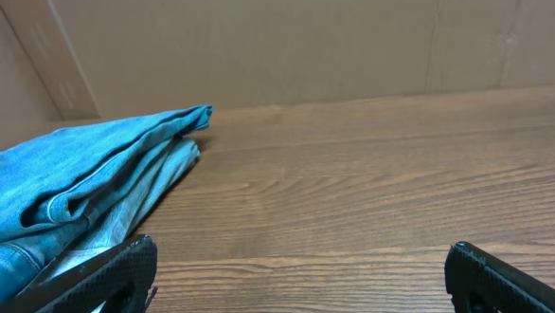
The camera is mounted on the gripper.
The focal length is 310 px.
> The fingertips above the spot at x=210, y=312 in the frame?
yes
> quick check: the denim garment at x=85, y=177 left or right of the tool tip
left
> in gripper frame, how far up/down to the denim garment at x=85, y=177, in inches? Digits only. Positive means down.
3.1
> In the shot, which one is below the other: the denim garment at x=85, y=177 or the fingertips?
the fingertips
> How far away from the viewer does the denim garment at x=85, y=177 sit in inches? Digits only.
11.1
